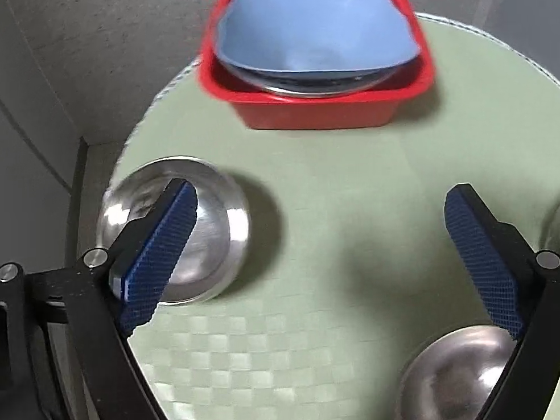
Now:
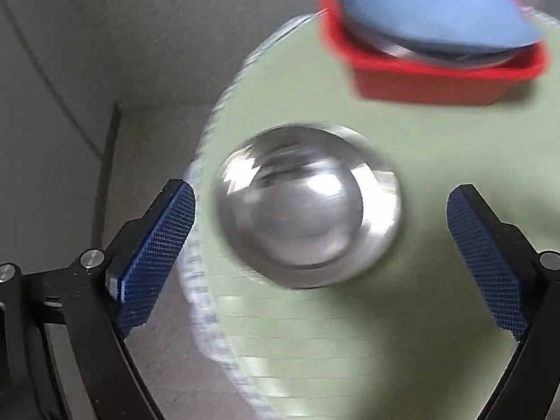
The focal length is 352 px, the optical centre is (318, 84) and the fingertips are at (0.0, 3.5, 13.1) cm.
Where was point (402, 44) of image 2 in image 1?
[270, 78]
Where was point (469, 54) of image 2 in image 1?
[340, 79]
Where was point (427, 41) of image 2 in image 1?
[293, 73]
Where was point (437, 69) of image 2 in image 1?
[308, 98]
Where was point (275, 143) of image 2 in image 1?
[141, 180]
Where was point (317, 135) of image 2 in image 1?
[179, 170]
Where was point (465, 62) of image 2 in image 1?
[339, 87]
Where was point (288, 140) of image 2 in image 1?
[151, 178]
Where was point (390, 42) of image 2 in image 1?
[259, 76]
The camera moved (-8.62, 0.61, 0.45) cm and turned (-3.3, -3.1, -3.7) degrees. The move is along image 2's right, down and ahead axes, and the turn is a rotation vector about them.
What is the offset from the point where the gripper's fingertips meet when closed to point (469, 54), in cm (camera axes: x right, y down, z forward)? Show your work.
In image 1: (340, 79)
Lens distortion: too large to triangulate
Depth by eye: about 28.7 cm
Right of the camera: about 13.1 cm
Down from the camera: about -2.6 cm
Offset = (right, down, depth) - fingertips = (13.1, -2.6, 28.7) - (0.0, 3.5, 13.1) = (13.1, -6.1, 15.6) cm
Between the fingers? no
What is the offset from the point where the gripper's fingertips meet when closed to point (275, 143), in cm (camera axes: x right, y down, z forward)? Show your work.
In image 1: (141, 180)
Lens distortion: too large to triangulate
Depth by eye: about 22.9 cm
Right of the camera = (x - centre x) * depth / focal length = (275 - 318) * 22.9 / 352 = -2.8 cm
Down from the camera = (y - centre y) * depth / focal length = (143 - 84) * 22.9 / 352 = 3.8 cm
Offset = (right, down, depth) - fingertips = (-2.8, 3.8, 22.9) - (0.0, 3.5, 13.1) = (-2.8, 0.3, 9.8) cm
Between the fingers? no
